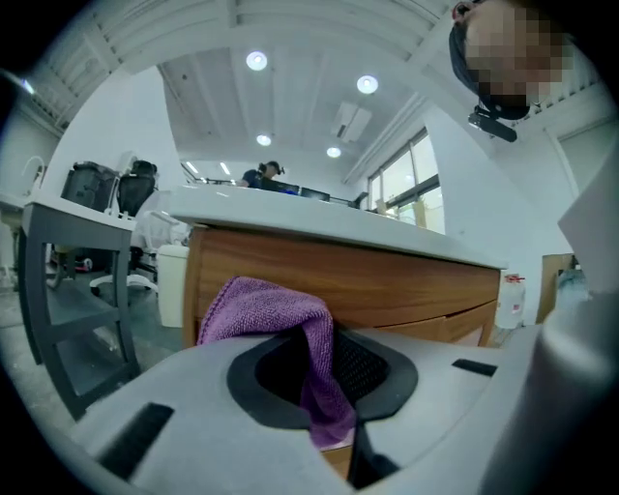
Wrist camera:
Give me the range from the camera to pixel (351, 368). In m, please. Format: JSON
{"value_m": 0.07}
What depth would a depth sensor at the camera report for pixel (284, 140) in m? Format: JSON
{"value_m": 5.59}
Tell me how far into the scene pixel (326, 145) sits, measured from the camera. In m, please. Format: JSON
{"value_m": 5.53}
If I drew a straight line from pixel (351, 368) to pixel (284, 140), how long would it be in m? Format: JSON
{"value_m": 7.44}
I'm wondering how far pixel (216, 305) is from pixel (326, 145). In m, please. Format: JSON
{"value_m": 7.02}
